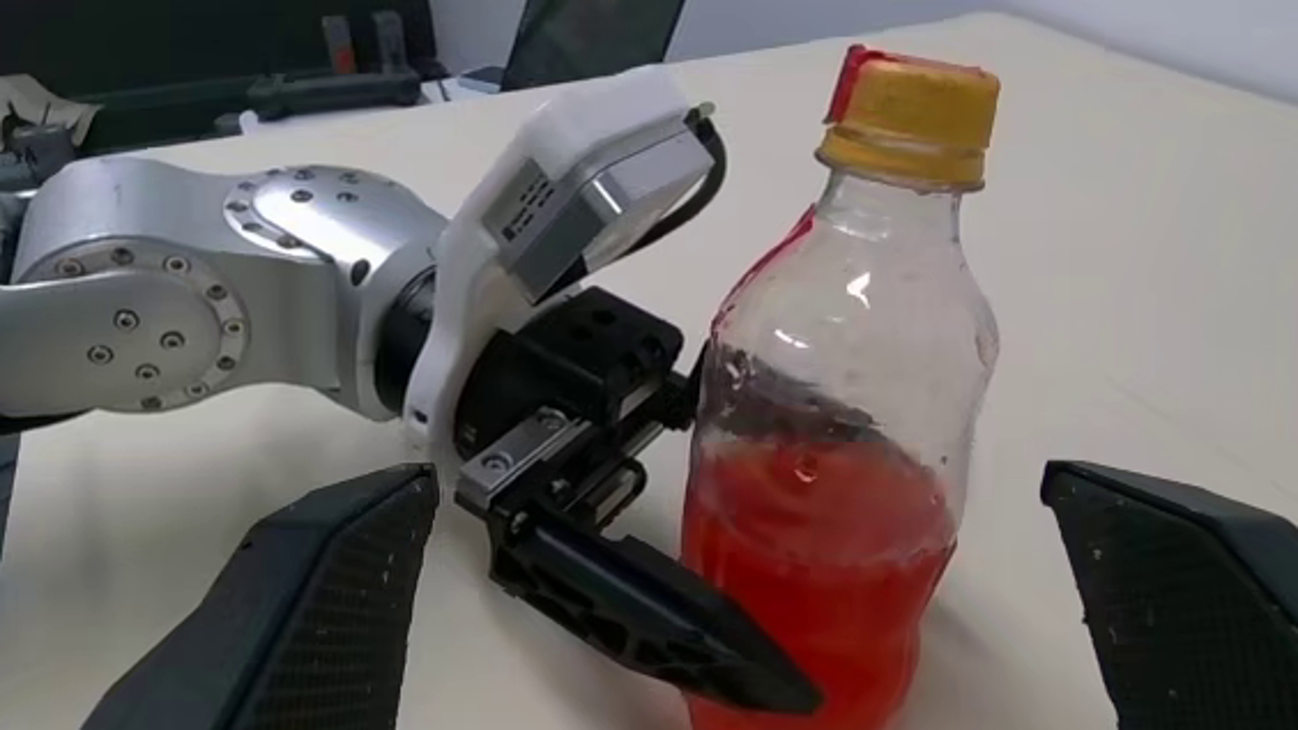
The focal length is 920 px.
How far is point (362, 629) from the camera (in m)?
0.08
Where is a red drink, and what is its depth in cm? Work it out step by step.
Location: (813, 599)
Edges: (700, 390), (970, 448)
Span in pixels = √((970 - 700)² + (448 - 390)²) = 276 px
Physical span ≈ 5.5 cm
Distance = focal length · physical span / span in pixels = 920 · 5.5 / 276 = 18.3 cm
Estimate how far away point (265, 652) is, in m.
0.06
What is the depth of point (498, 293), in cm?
21.1
